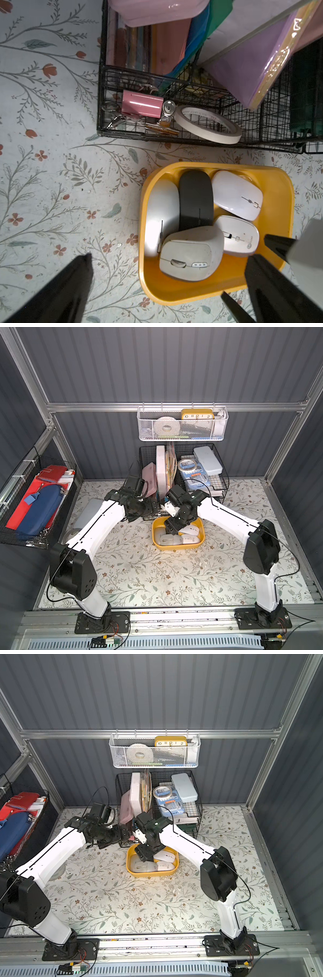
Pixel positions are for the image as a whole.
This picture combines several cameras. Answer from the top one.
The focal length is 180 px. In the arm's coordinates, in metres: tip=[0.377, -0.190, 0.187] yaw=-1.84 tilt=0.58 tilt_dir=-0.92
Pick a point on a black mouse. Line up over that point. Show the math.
Black mouse: pixel (196, 198)
Spot straight below the gripper: (120, 197)
Error right in the picture ≈ 0.105 m
Error up in the picture ≈ -0.003 m
Picture right, in the arm's axes = (cos(yaw), sin(yaw)) = (cos(-1.84), sin(-1.84)) = (-0.266, -0.964)
Picture up, in the arm's axes = (-sin(yaw), cos(yaw)) = (0.964, -0.266)
Move = error right · picture right + error up · picture up = 0.105 · (-0.266, -0.964) + (-0.003) · (0.964, -0.266) = (-0.031, -0.100) m
Target = tip + move = (0.377, -0.190) + (-0.031, -0.100) = (0.346, -0.290) m
Length of the move = √((-0.031)² + (-0.100)²) = 0.105 m
Lined up to begin with (within 0.02 m)? 0.105 ≥ 0.02, so no
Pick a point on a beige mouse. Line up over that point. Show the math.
Beige mouse: pixel (190, 251)
Spot straight below the gripper: (120, 197)
Error right in the picture ≈ 0.079 m
Error up in the picture ≈ -0.059 m
Picture right, in the arm's axes = (cos(yaw), sin(yaw)) = (cos(-1.84), sin(-1.84)) = (-0.266, -0.964)
Picture up, in the arm's axes = (-sin(yaw), cos(yaw)) = (0.964, -0.266)
Move = error right · picture right + error up · picture up = 0.079 · (-0.266, -0.964) + (-0.059) · (0.964, -0.266) = (-0.078, -0.060) m
Target = tip + move = (0.377, -0.190) + (-0.078, -0.060) = (0.299, -0.250) m
Length of the move = √((-0.078)² + (-0.060)²) = 0.098 m
Lined up to begin with (within 0.02 m)? 0.098 ≥ 0.02, so no
